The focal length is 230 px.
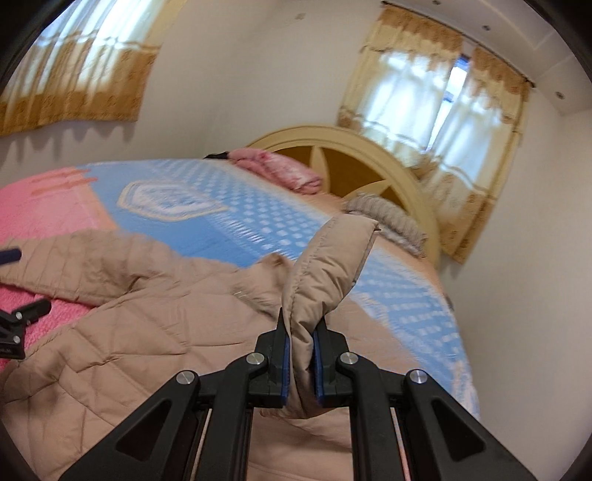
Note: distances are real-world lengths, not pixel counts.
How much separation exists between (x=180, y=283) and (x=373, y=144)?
164.4 centimetres

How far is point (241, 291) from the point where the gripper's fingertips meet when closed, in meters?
0.280

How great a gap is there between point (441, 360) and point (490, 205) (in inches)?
57.81

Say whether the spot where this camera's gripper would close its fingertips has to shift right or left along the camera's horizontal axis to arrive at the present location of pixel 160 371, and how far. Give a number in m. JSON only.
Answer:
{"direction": "left", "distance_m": 0.156}

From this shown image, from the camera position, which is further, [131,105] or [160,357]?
[131,105]

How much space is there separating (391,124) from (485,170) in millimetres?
824

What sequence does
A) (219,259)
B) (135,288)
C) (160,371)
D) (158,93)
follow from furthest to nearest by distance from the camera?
(158,93) → (219,259) → (135,288) → (160,371)

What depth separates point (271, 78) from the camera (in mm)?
1660

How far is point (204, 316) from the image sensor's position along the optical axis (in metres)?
0.306

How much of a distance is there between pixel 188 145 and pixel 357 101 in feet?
5.273

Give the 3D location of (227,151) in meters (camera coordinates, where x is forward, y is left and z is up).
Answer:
(2.010, 0.703, 1.019)

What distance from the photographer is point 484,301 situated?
144.3 centimetres

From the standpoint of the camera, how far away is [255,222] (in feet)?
2.402

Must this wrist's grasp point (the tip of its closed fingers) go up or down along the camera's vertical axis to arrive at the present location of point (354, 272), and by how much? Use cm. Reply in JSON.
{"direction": "up", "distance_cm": 2.7}

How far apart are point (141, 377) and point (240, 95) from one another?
2.410 meters

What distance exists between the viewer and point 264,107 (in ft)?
5.811

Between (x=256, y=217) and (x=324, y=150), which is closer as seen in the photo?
(x=256, y=217)

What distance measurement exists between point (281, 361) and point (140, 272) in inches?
12.72

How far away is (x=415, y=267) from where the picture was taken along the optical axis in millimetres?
1092

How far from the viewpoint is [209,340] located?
27.6 cm

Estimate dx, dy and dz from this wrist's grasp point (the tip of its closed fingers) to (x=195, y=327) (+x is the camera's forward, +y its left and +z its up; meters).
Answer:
(0.149, 0.143, -0.064)

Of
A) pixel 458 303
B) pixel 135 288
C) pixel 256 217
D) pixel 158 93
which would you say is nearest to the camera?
pixel 135 288

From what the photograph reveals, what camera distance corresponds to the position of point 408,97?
1.296 m

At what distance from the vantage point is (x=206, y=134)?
1973 millimetres

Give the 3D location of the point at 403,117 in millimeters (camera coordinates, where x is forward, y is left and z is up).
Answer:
(1373, -804, 1045)

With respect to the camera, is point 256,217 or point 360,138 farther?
point 360,138

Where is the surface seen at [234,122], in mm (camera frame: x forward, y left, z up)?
(1912, 640, 1304)
